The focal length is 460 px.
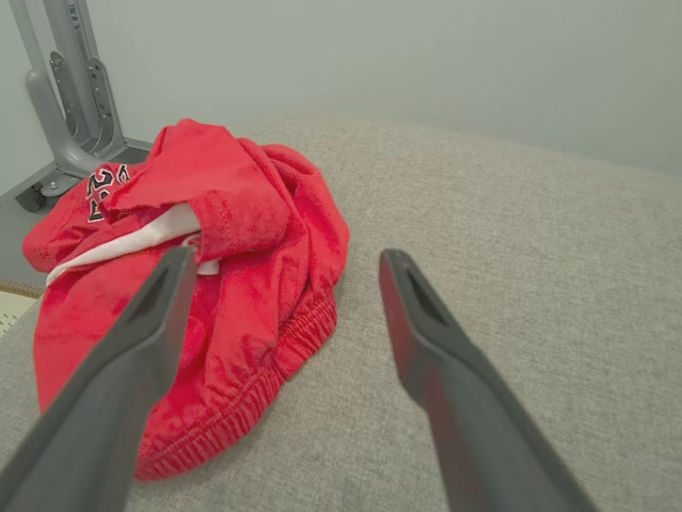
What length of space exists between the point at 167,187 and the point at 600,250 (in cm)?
24.5

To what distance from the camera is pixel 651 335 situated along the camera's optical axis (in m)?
0.242

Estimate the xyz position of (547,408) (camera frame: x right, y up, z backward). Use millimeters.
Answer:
(86, -64, -209)

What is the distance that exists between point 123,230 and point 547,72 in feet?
1.946

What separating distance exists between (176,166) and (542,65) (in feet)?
1.783

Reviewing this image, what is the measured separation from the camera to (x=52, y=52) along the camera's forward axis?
0.728 metres

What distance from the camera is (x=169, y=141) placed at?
0.277 metres

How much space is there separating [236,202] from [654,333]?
210 millimetres

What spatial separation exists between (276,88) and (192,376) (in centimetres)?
64.9

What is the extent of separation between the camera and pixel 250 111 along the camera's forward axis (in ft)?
2.551

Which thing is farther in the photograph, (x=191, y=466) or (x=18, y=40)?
(x=18, y=40)

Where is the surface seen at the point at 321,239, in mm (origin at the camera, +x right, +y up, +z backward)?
(-10, 9, -232)

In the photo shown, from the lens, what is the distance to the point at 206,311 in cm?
19.5

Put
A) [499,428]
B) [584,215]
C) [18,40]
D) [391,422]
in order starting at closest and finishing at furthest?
1. [499,428]
2. [391,422]
3. [584,215]
4. [18,40]

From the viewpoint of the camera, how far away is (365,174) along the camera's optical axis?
337 millimetres

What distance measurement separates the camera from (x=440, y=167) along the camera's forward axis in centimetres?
35.1

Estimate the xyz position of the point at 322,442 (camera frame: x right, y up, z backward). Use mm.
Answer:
(-8, -76, -191)

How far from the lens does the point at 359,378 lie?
0.213 m

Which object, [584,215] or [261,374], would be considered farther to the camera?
[584,215]

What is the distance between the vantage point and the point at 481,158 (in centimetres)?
36.7

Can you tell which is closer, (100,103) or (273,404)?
(273,404)

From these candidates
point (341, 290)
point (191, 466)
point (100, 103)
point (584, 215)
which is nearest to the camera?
point (191, 466)
